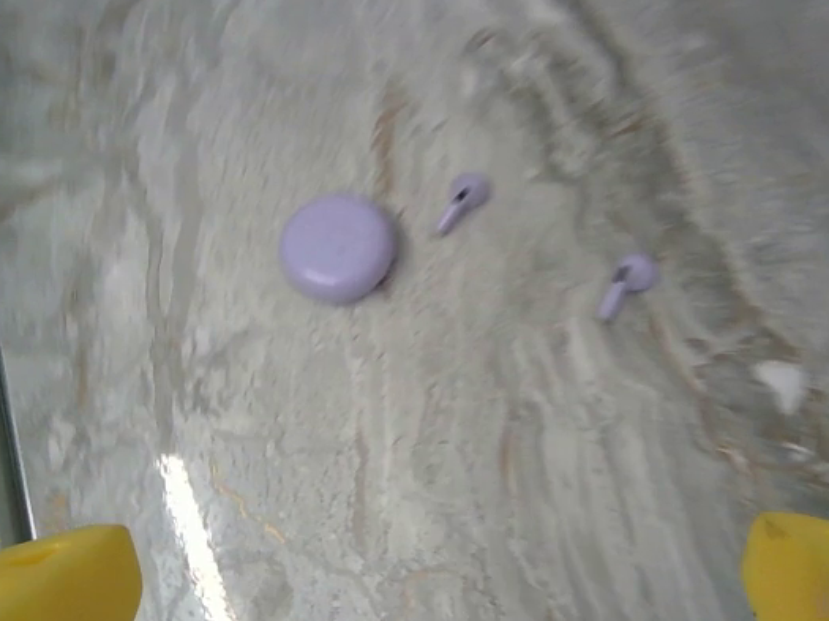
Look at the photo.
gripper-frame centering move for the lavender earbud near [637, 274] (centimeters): right 8.4, down 2.2
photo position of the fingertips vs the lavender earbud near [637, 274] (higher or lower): lower
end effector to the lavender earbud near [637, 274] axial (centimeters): 16.8
